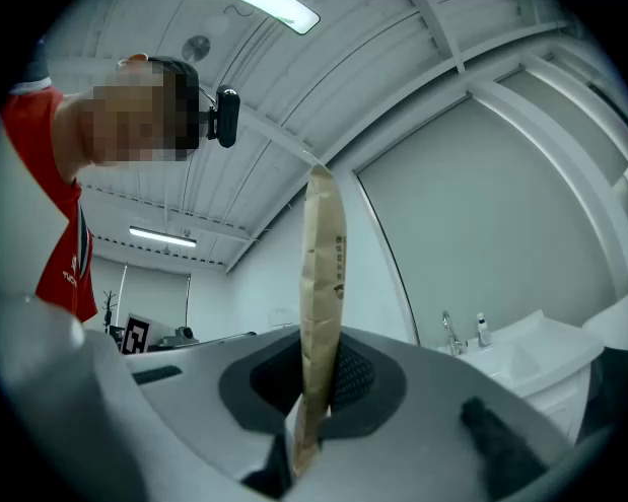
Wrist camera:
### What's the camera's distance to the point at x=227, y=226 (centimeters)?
245.9 cm

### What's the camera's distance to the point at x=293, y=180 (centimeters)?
184.7 cm

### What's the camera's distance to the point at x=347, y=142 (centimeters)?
136.0 cm

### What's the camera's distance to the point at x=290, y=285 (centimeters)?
174.2 cm

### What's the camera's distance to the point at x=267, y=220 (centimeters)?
227.5 cm

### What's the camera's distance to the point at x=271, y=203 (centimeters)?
218.3 cm

